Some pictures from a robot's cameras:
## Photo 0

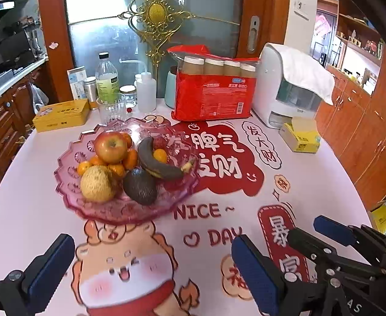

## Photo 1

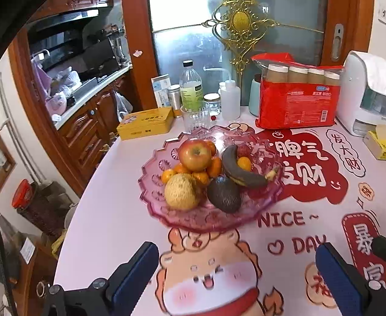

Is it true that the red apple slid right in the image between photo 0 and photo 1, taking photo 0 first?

Yes

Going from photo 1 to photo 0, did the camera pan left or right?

Right

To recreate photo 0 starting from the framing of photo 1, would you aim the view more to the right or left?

Right

